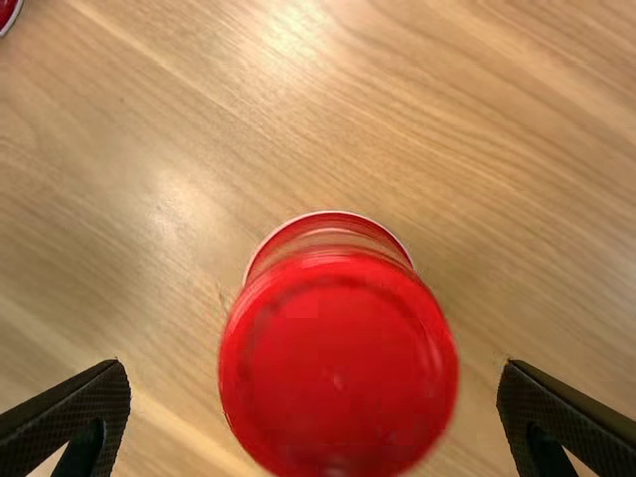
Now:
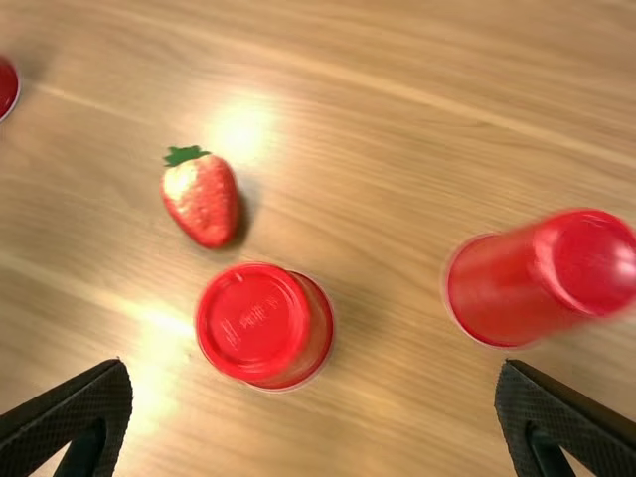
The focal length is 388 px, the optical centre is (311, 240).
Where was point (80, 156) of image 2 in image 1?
[120, 149]
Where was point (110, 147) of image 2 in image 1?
[171, 145]
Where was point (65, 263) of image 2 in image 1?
[82, 330]
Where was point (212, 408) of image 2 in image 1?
out of view
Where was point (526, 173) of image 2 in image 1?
out of view
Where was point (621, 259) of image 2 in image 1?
out of view
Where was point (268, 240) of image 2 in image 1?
hidden
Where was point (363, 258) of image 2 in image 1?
hidden
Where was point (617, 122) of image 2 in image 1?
out of view
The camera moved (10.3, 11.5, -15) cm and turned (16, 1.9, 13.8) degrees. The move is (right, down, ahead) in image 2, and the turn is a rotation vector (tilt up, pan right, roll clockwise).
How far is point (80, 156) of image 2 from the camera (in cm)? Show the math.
Same point in image 1: (120, 149)
Lens distortion: small
Corrected for the turn = (120, 149) rotated by (-16, -1.9, -13.8) degrees = (102, 307)
Parallax in y = 307 - 156 = 151 px
Pixels from centre = 307 - 240 = 67 px
Depth = (focal length * move down - pixels from centre * move ahead) / parallax = (388 * 11.5 - 67 * (-15)) / 151 = (4462 - (-1005)) / 151 = 5467 / 151 = 36.2 cm
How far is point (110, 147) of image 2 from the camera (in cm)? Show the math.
Same point in image 1: (171, 145)
Lens distortion: small
Corrected for the turn = (171, 145) rotated by (-16, -1.9, -13.8) degrees = (153, 291)
Parallax in y = 291 - 147 = 144 px
Pixels from centre = 291 - 240 = 51 px
Depth = (focal length * move down - pixels from centre * move ahead) / parallax = (388 * 11.5 - 51 * (-15)) / 144 = (4462 - (-765)) / 144 = 5227 / 144 = 36.3 cm
